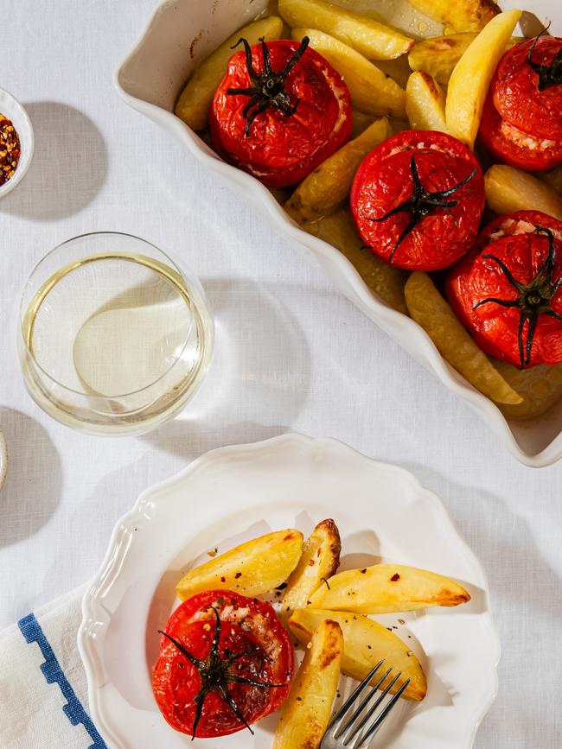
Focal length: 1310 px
The golden potato wedge near (x=386, y=590) has a width of 1.0 in.
The span of the golden potato wedge near (x=386, y=590) along its longest direction is 3.0 in.
Side to side, the width of the white wine in glass is about 4.0 in.
In this image, the depth of the white wine in glass is roughly 27.1 in.
From the lens, the golden potato wedge near (x=386, y=590) is about 26.1 in away.
